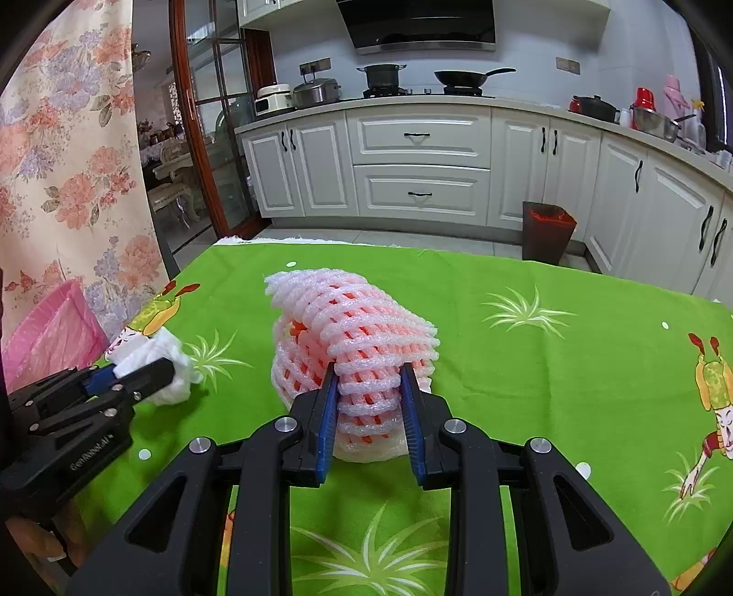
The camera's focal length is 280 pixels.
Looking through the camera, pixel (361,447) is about 0.109 metres away.
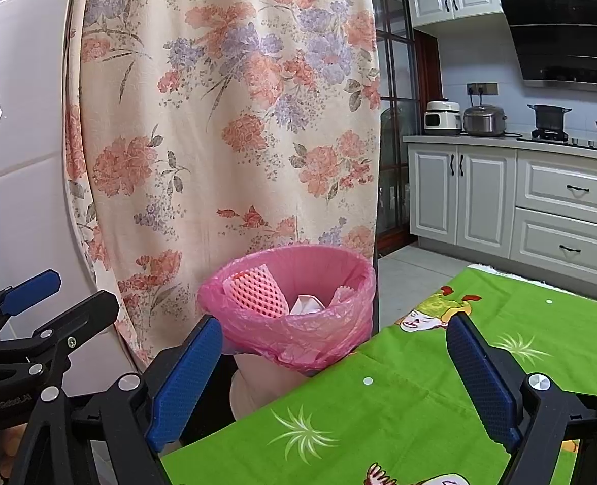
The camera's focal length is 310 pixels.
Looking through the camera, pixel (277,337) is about 0.324 metres away.
